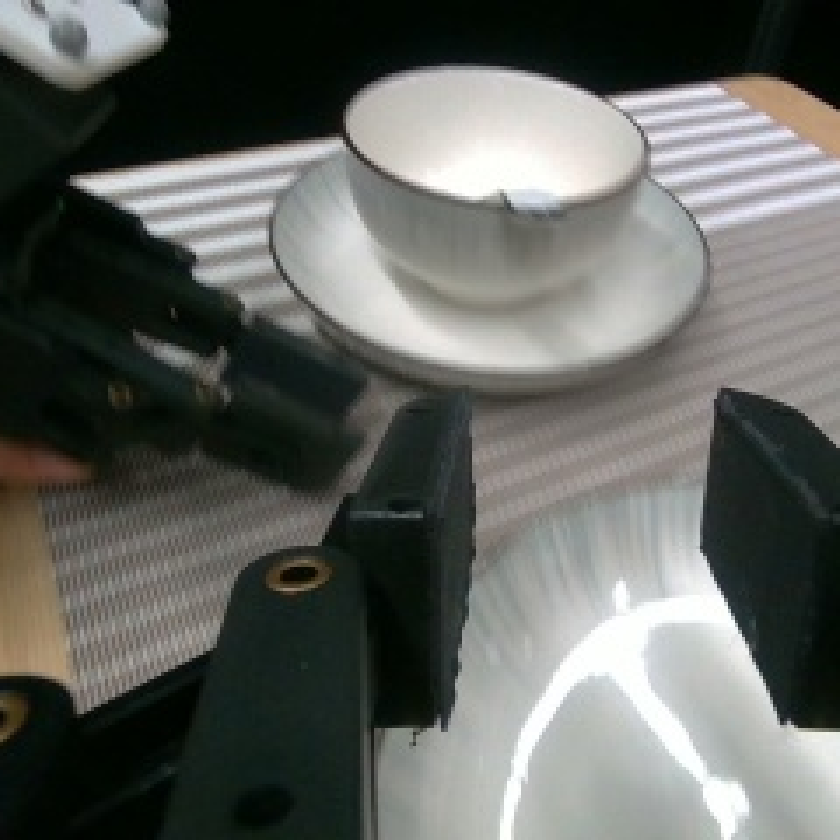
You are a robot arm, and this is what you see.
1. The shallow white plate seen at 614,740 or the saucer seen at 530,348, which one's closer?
the shallow white plate
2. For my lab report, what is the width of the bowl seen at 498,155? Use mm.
approximately 100 mm
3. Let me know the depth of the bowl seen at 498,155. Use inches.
approximately 13.0 in
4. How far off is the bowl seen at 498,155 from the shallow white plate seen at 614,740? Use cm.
approximately 24.2 cm
